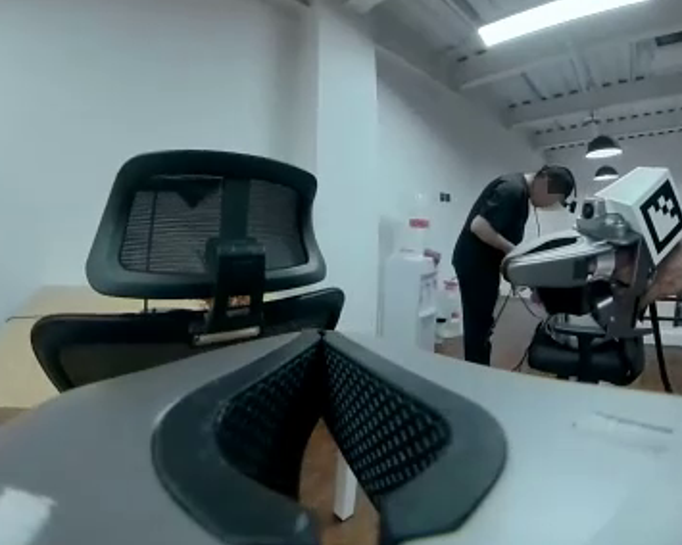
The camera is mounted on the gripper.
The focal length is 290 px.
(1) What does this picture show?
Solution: A wide-angle gripper camera view of an indoor room with a black mesh-backed chair in front and a person in dark clothes standing near some grey equipment on the right.
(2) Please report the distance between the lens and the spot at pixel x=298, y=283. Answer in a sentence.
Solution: The estimated depth of the spot at pixel x=298, y=283 from the camera is 0.43 metres.
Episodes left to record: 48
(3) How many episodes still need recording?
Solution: 48 episodes
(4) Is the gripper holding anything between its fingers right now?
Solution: No, there's nothing between the fingers.
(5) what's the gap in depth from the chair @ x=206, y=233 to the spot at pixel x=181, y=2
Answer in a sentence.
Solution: From the camera, the spot at pixel x=181, y=2 is more distant than the chair @ x=206, y=233 by 0.64 metres.
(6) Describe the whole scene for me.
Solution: The gripper's grey body and two black textured fingers fill the bottom of the frame, with a black mesh office chair just beyond them. On the right, a person in dark clothes and headgear leans over next to a grey device carrying a white block with a black-and-white marker. Behind them are white walls, a white water dispenser and ceiling lights.
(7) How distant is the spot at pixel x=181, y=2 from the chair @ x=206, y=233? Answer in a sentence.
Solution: Between the chair @ x=206, y=233 and the spot at pixel x=181, y=2, the distance is 1.66 metres.
